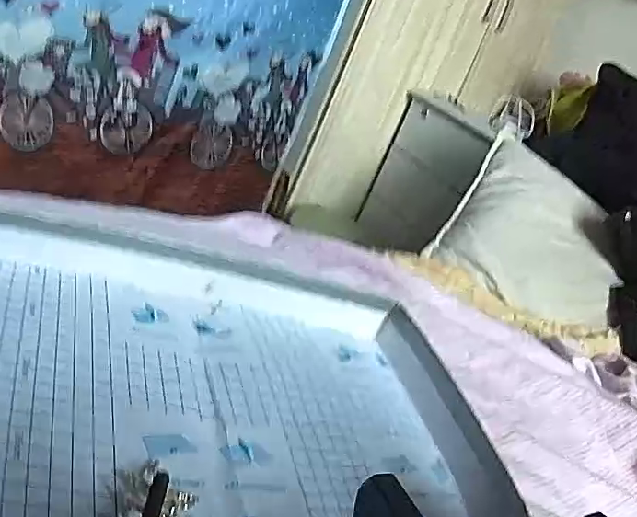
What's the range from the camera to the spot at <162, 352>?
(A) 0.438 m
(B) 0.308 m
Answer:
B
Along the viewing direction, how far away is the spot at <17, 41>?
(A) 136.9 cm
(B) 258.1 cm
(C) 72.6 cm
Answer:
C
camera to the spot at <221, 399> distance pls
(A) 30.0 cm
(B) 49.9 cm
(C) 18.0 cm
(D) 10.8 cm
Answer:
A
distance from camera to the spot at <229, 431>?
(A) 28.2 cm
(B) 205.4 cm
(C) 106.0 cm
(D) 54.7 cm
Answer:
A
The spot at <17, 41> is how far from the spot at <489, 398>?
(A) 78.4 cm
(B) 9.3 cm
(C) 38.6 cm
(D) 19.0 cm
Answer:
A
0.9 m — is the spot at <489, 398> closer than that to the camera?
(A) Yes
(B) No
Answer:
A
